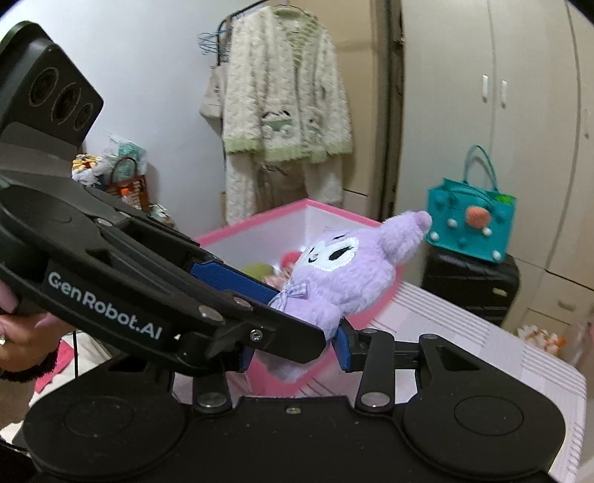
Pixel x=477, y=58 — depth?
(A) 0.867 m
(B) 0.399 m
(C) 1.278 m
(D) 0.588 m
(D)
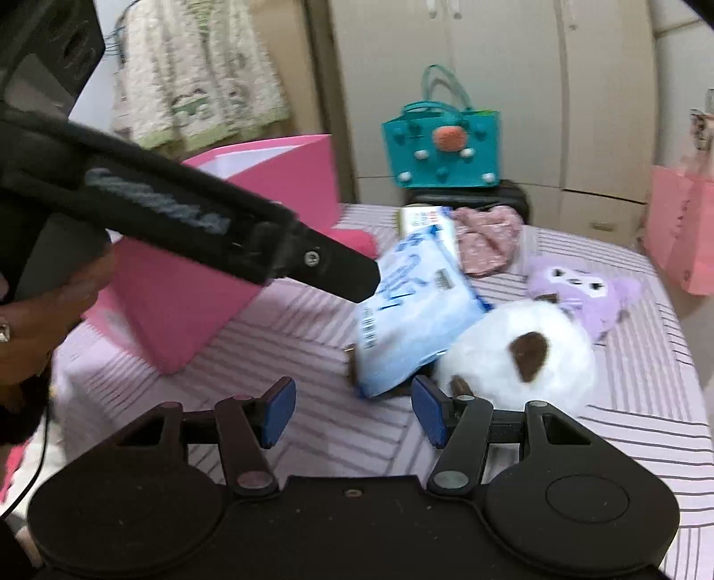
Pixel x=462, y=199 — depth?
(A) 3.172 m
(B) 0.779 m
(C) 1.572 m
(B)
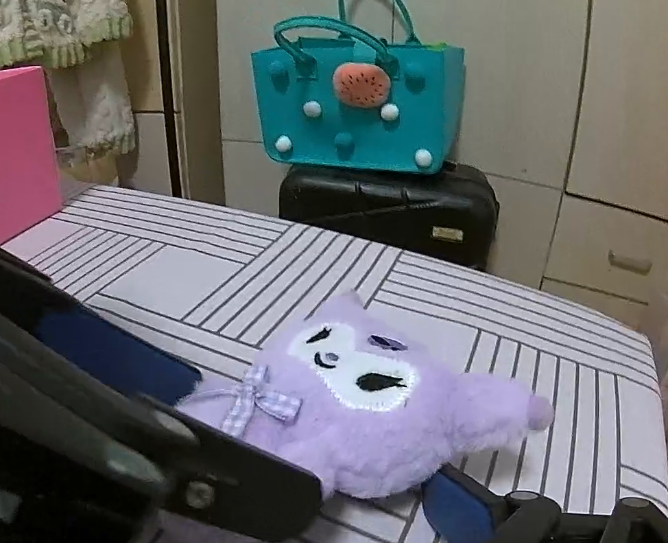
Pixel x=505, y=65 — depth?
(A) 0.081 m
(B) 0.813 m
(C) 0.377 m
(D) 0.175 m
(B)
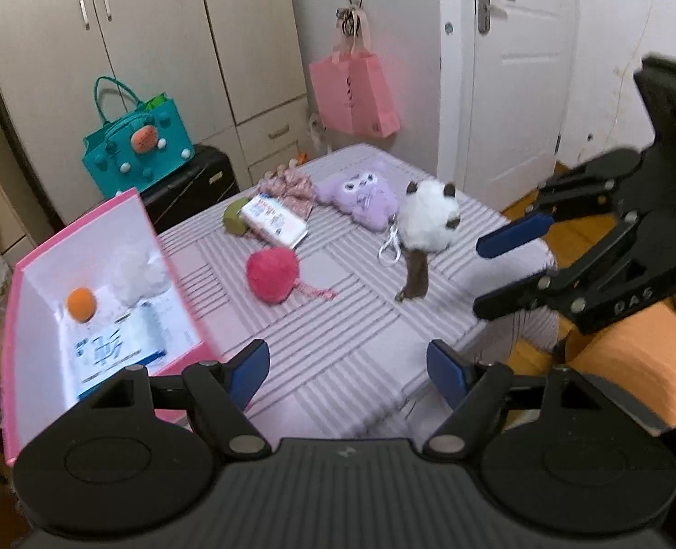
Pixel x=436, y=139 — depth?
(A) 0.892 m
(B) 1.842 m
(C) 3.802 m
(A)
